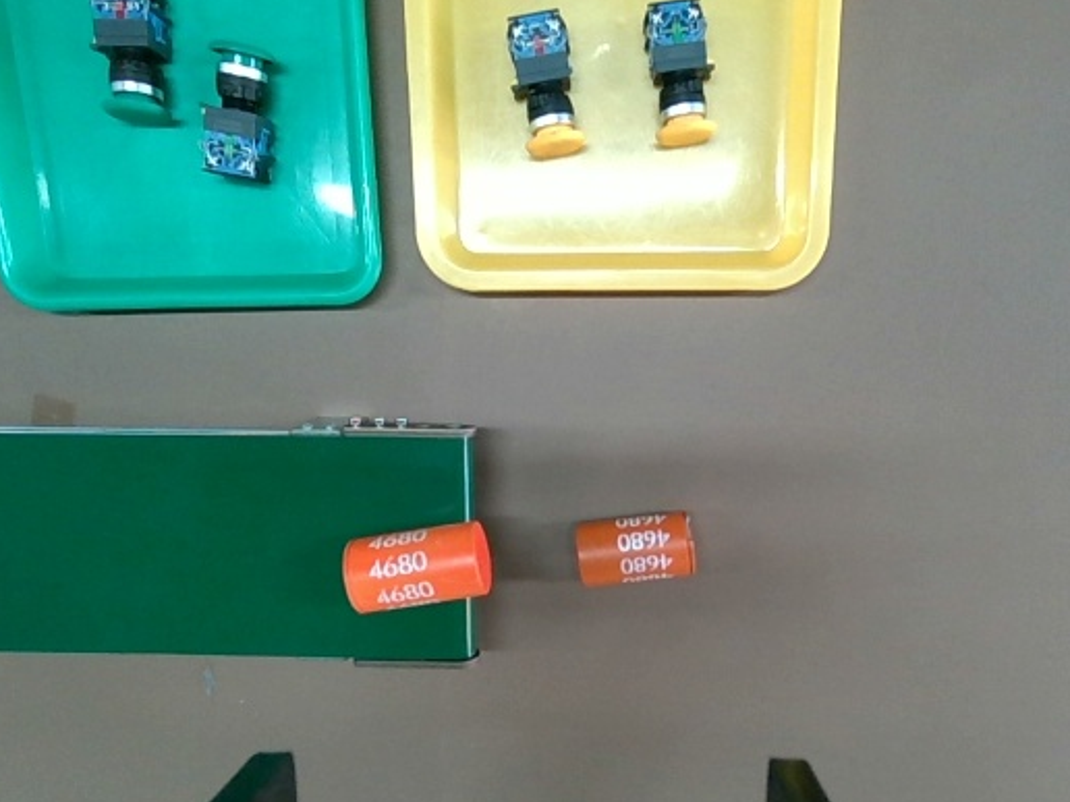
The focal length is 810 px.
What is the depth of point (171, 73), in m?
0.517
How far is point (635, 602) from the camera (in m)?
0.594
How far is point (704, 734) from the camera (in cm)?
61.6
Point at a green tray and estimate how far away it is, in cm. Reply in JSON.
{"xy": [110, 218], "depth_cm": 53.6}
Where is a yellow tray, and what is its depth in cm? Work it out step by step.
Position in the image: (625, 214)
Edge pixels: (413, 138), (832, 138)
Apparent size = 832 − 413 = 419 px
True size ≈ 26.7 cm
Depth = focal length × true size / apparent size = 810 × 26.7 / 419 = 51.6 cm
